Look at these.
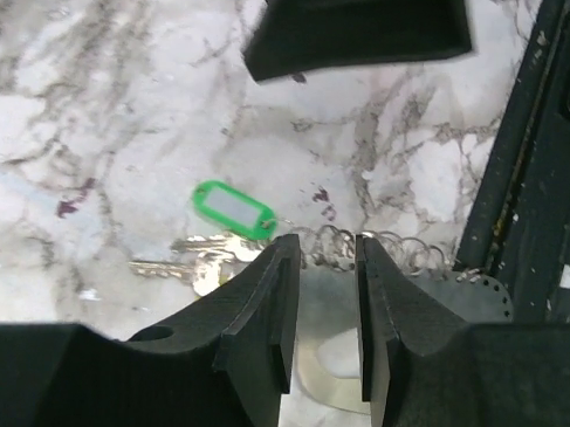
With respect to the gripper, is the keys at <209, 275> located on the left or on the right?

left

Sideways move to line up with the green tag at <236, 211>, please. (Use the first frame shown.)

left 5.6 centimetres

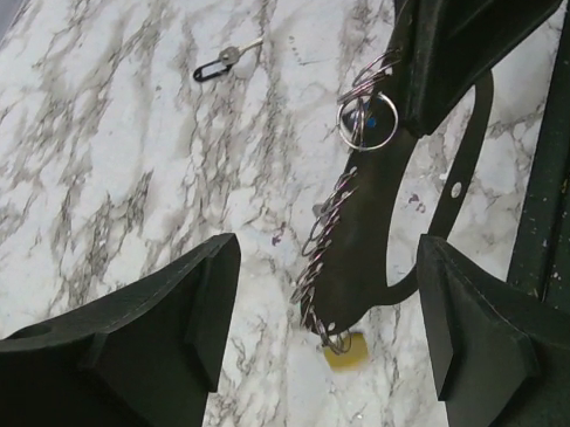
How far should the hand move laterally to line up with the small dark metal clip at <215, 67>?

left 14.3 centimetres

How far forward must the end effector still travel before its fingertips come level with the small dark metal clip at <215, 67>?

about 35.9 centimetres

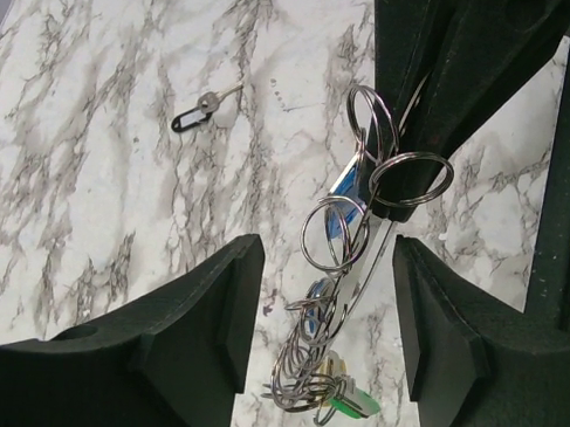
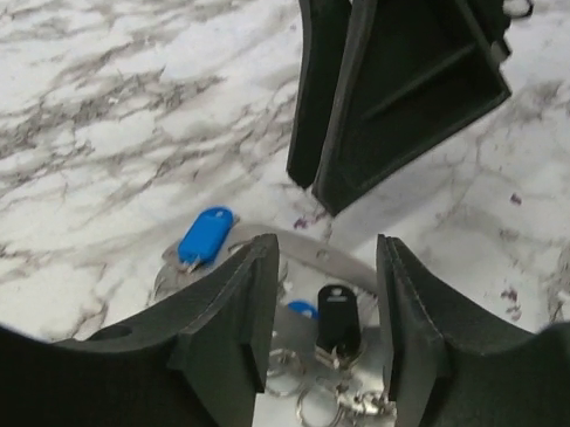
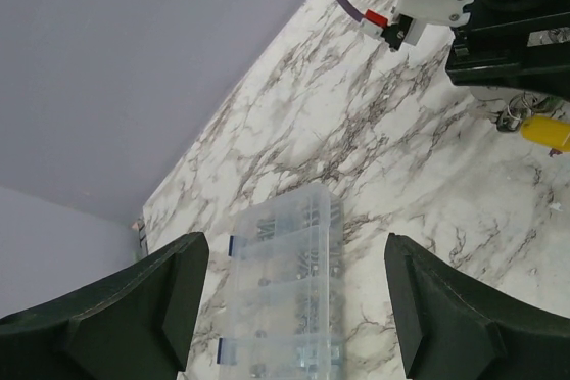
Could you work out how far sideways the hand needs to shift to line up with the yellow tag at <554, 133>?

right 19.9 centimetres

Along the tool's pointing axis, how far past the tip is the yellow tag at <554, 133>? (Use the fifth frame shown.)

about 15.8 centimetres

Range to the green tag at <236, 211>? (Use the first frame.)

about 25.9 centimetres

